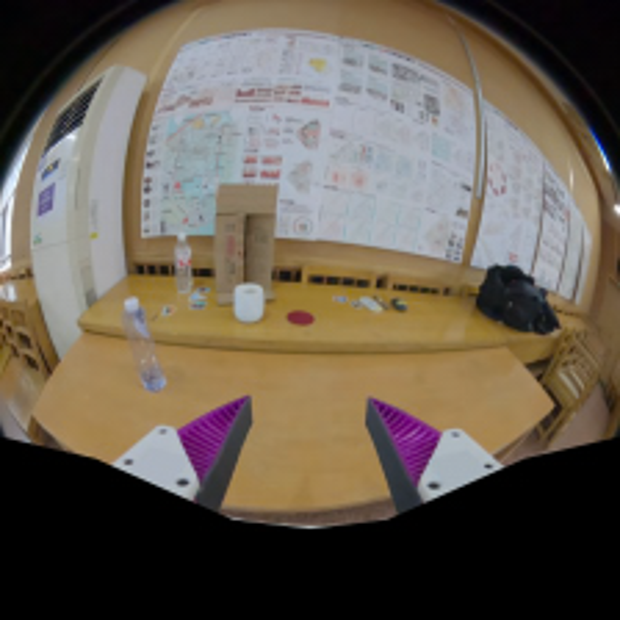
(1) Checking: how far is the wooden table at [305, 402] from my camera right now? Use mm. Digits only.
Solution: 538
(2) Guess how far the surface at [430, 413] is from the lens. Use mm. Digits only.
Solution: 527
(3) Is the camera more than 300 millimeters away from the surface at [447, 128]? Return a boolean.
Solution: True
